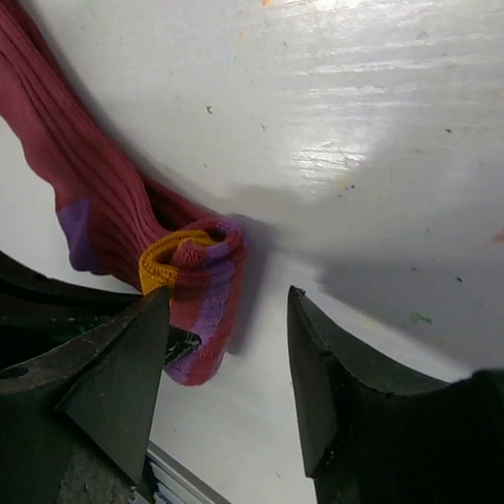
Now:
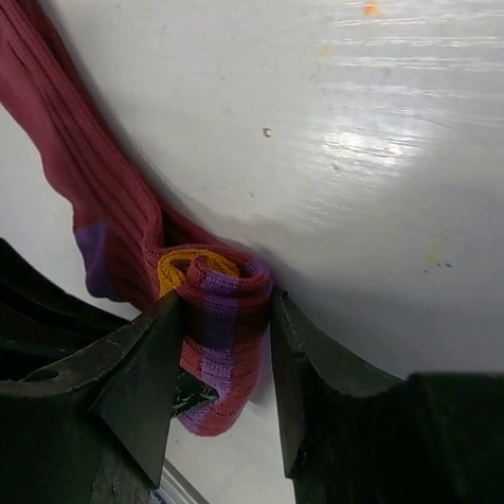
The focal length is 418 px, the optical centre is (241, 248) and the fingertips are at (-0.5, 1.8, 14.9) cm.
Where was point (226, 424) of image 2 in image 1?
[211, 368]
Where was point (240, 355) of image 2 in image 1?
[225, 306]
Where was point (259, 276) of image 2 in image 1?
[234, 234]
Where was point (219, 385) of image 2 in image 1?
[204, 332]
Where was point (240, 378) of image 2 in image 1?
[223, 323]
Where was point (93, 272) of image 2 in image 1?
[76, 248]
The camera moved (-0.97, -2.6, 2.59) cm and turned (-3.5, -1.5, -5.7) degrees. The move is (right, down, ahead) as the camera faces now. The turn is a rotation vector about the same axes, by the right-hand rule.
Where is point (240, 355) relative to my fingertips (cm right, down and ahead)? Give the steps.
In image 1: (225, 306)
Lens distortion: small
Corrected for the turn = (225, 306) rotated by (3.5, 1.5, 5.7) degrees = (232, 279)
Disparity in y = 279 − 355 = -76 px
Pixels from centre = 279 − 248 = 31 px
Depth = (focal length × move down − pixels from centre × move ahead) ÷ disparity = (418 × (-2.6) − 31 × 2.59) ÷ (-76) = (-1086.8 − 80.29) ÷ (-76) = -1167.09 ÷ (-76) = 15.4 cm
Right of the camera = (x − centre x) × depth ÷ focal length = (240 − 241) × 15.4 ÷ 418 = 0.0 cm
Down from the camera = (y − centre y) × depth ÷ focal length = (355 − 248) × 15.4 ÷ 418 = 3.9 cm
Offset = (right, down, depth) − fingertips = (0.0, 3.9, 15.4) − (-0.5, 1.8, 14.9) = (0.5, 2.1, 0.5) cm
Would the fingertips close on that exact spot? maybe
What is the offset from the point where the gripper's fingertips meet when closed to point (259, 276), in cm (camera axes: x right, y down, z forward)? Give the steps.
In image 1: (234, 234)
Lens distortion: small
Corrected for the turn = (234, 234) rotated by (3.5, 1.5, 5.7) degrees = (248, 208)
Disparity in y = 208 − 276 = -68 px
Pixels from centre = 208 − 248 = -40 px
Depth = (focal length × move down − pixels from centre × move ahead) ÷ disparity = (418 × (-2.6) − (-40) × 2.59) ÷ (-68) = (-1086.8 − (-103.6)) ÷ (-68) = -983.2 ÷ (-68) = 14.5 cm
Right of the camera = (x − centre x) × depth ÷ focal length = (259 − 241) × 14.5 ÷ 418 = 0.6 cm
Down from the camera = (y − centre y) × depth ÷ focal length = (276 − 248) × 14.5 ÷ 418 = 1.0 cm
Offset = (right, down, depth) − fingertips = (0.6, 1.0, 14.5) − (-0.5, 1.8, 14.9) = (1.1, -0.8, -0.4) cm
Would the fingertips close on that exact spot? yes
